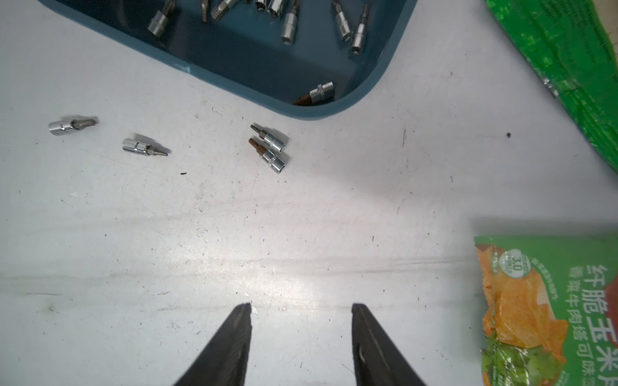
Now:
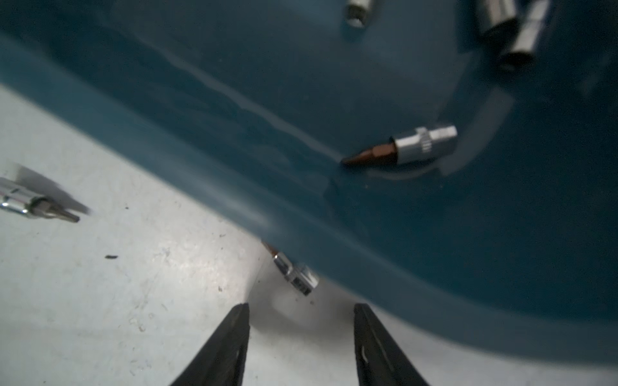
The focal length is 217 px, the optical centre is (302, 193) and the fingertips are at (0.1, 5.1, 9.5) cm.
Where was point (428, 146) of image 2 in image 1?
[322, 92]
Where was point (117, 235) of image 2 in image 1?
[186, 162]
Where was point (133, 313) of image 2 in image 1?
[196, 202]
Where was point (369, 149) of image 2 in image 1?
[299, 98]
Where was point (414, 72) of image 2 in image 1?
[317, 61]
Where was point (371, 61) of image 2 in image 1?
[297, 59]
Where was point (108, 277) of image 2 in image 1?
[182, 184]
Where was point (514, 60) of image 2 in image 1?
[355, 49]
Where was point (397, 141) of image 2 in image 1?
[310, 92]
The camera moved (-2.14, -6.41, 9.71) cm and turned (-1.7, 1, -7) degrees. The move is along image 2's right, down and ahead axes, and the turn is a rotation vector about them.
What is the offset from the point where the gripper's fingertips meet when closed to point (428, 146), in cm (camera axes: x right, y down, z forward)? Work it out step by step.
In image 1: (322, 92)
Lens distortion: small
With the camera's turn undone = (322, 92) rotated by (1.7, -1, 7) degrees = (331, 87)
Shift in x = 331 - 428 = -97 px
Pixels from centre = 331 - 302 = 29 px
Depth = (focal length * move right - pixels from centre * move ahead) / shift = (217 * (-2.14) - 29 * 9.71) / (-97) = (-464.38 - 281.59) / (-97) = -745.97 / (-97) = 7.7 cm
Right of the camera ≈ 4.5 cm
Down from the camera ≈ -1.5 cm
Offset = (right, down, depth) - fingertips = (4.5, -1.5, 7.7) - (0.1, 5.1, 9.5) = (4.4, -6.6, -1.8) cm
Between the fingers? no
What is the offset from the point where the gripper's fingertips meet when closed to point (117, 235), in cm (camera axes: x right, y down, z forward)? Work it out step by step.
In image 1: (186, 162)
Lens distortion: small
With the camera's turn undone = (186, 162) rotated by (1.7, -1, 7) degrees = (186, 141)
Shift in y = 141 - 235 = -94 px
Pixels from centre = 141 - 193 = -52 px
Depth = (focal length * move down - pixels from centre * move ahead) / shift = (217 * (-6.41) - (-52) * 9.71) / (-94) = (-1390.97 - (-504.92)) / (-94) = -886.05 / (-94) = 9.4 cm
Right of the camera = (x - centre x) * depth / focal length = (117 - 302) * 9.4 / 217 = -8.0 cm
Down from the camera = (y - centre y) * depth / focal length = (235 - 193) * 9.4 / 217 = 1.8 cm
Offset = (right, down, depth) - fingertips = (-8.0, 1.8, 9.4) - (0.1, 5.1, 9.5) = (-8.1, -3.3, -0.1) cm
Between the fingers? no
